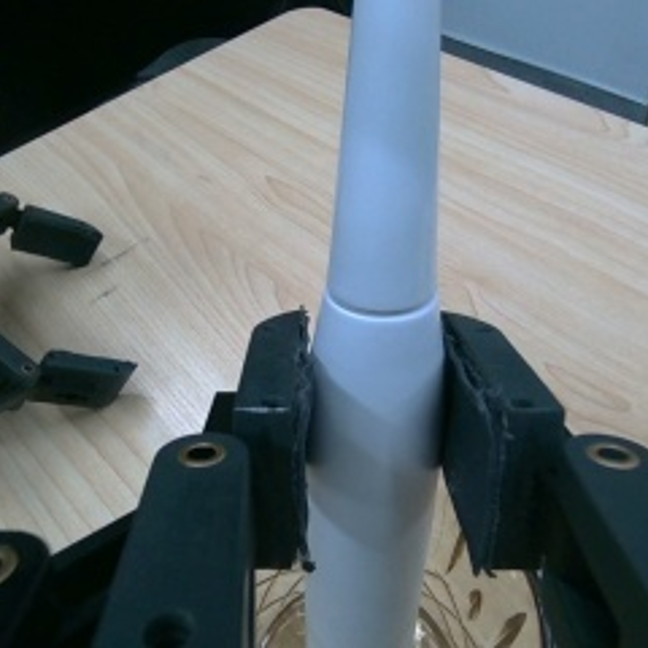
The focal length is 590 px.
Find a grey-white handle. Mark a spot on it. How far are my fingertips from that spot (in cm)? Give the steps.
Where the fingertips would meet: at (366, 368), depth ≈ 11.2 cm
Grey-white handle: at (384, 244), depth ≈ 7.9 cm
Ahead = object depth - fingertip depth = 7.9 - 11.2 = -3.3 cm
Right of the fingertips ≈ 0.0 cm
Down from the fingertips ≈ -1.9 cm
Total distance = √(ahead² + right² + down²) = √((-3.3)² + 0.0² + (-1.9)²) = 3.8 cm
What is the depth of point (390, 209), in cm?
7.8
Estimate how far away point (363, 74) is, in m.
0.07
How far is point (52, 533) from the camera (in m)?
0.22
